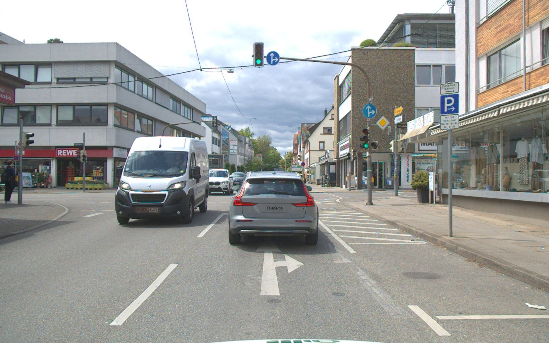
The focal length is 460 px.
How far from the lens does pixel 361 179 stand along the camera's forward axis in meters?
37.6

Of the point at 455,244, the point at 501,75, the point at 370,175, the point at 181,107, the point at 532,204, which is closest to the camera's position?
the point at 455,244

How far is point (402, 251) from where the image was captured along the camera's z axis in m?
8.86

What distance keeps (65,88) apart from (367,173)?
27.6 meters

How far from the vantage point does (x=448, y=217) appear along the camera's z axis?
13618 millimetres

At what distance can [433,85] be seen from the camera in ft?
134

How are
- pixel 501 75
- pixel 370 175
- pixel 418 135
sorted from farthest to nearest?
1. pixel 370 175
2. pixel 418 135
3. pixel 501 75

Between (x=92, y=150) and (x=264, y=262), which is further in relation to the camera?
(x=92, y=150)

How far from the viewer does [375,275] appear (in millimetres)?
6988

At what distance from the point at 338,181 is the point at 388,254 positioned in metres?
42.2

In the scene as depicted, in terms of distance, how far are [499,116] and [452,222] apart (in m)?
3.20

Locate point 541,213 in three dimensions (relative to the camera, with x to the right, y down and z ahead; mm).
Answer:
(6502, 1062, 11433)

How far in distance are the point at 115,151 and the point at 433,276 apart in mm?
38191

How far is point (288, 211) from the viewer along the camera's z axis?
28.3 feet

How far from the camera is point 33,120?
46.9 m

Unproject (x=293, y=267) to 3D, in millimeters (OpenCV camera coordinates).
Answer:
(238, 1501, 7361)

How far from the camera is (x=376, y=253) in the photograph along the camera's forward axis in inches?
345

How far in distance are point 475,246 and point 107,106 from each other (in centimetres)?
3846

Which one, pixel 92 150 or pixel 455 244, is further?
pixel 92 150

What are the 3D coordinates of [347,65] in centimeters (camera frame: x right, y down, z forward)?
(292, -423, 1975)

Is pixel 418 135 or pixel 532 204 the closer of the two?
pixel 532 204

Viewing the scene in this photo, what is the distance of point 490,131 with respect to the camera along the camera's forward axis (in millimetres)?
16368

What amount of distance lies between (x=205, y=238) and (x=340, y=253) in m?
3.22
